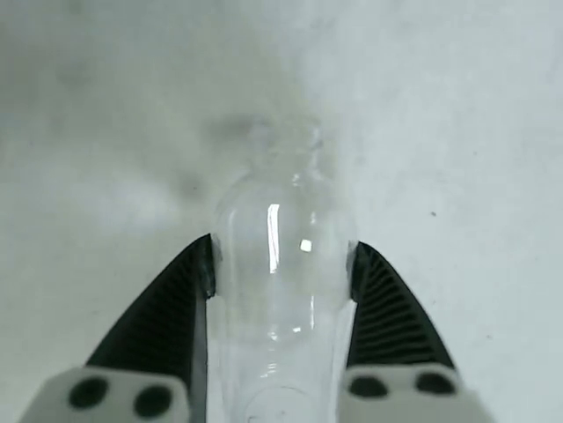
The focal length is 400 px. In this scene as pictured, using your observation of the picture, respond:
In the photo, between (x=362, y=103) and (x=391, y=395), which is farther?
(x=362, y=103)

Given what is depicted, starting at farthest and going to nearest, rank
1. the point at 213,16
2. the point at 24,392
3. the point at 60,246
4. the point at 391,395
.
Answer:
1. the point at 24,392
2. the point at 60,246
3. the point at 213,16
4. the point at 391,395

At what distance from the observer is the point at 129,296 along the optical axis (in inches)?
6.10

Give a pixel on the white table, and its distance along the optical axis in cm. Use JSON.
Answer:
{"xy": [458, 105], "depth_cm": 12.7}

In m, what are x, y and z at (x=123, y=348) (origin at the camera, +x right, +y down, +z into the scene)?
(-0.036, 0.030, 0.087)

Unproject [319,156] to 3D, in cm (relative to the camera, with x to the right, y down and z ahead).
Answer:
(1.0, -1.9, 13.3)

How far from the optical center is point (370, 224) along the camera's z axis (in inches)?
5.64

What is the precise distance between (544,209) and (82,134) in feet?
0.53

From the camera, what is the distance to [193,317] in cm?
10.1

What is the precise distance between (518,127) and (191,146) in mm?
107

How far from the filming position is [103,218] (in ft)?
0.46

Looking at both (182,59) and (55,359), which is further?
(55,359)

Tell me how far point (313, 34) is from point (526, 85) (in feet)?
0.23

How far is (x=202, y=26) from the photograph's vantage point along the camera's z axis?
4.61 inches

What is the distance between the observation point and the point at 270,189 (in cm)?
13.6

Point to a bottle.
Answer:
(279, 292)

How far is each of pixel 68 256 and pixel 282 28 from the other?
111mm

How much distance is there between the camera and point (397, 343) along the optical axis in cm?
9.2

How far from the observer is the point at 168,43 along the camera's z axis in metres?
0.12
